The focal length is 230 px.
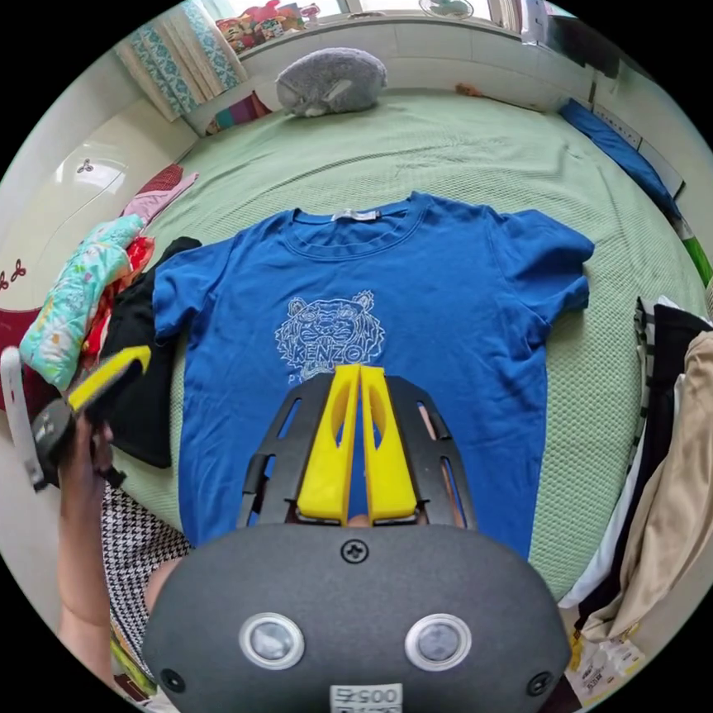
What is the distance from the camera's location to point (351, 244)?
0.842 feet

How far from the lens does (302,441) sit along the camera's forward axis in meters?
0.07

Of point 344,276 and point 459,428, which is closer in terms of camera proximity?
point 459,428

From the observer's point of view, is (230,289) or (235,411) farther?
(230,289)

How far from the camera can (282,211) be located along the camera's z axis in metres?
0.30

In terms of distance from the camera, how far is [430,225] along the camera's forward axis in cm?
24.7

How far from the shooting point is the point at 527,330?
16.8cm

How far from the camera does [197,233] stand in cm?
37.0

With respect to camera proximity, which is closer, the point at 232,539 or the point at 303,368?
the point at 232,539

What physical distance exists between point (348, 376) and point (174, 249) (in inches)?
15.10

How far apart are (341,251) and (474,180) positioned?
0.24 meters

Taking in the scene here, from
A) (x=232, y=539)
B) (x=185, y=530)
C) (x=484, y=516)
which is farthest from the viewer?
(x=185, y=530)

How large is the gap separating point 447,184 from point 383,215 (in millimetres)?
118

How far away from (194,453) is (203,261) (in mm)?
272

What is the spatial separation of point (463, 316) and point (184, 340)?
0.35 metres

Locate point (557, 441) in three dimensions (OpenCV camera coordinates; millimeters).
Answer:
(176, 71, 146)

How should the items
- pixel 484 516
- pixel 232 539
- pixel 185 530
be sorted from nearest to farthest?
pixel 232 539, pixel 484 516, pixel 185 530

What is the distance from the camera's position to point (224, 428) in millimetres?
231

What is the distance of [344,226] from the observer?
263mm

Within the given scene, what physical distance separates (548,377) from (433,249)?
0.577 ft

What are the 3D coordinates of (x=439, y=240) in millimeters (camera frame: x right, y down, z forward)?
(93, -133, 236)

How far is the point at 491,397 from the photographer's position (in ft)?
0.56

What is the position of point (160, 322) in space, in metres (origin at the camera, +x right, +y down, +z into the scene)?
(-0.257, -0.050, 0.240)
